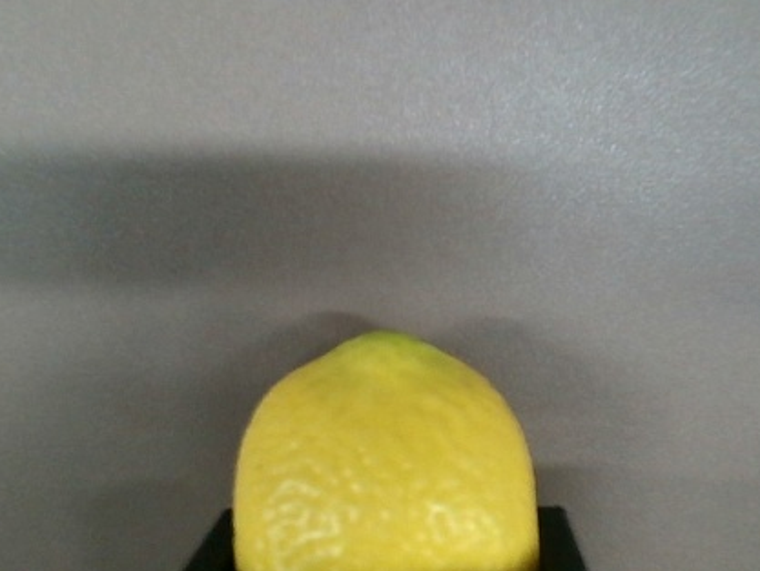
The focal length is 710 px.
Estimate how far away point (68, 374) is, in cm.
15.9
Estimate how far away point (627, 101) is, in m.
0.153
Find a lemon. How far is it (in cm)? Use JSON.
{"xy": [387, 526], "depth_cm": 11.6}
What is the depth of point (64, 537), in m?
0.165
